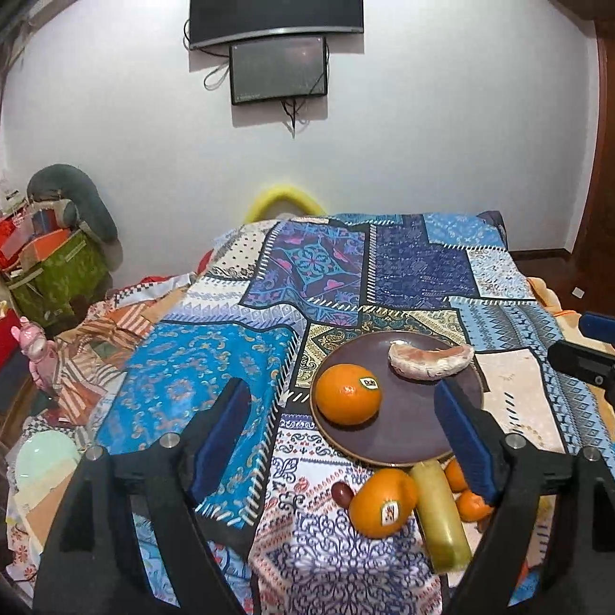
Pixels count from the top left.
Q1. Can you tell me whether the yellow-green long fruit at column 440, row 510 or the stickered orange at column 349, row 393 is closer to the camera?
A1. the yellow-green long fruit

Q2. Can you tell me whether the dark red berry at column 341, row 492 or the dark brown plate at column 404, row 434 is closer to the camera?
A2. the dark red berry

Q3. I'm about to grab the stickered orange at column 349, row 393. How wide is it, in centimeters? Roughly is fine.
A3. about 7 cm

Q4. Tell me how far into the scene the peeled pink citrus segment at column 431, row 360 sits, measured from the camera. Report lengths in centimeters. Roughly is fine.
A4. about 33 cm

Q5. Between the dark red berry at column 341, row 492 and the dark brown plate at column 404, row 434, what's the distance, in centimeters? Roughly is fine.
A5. about 9 cm

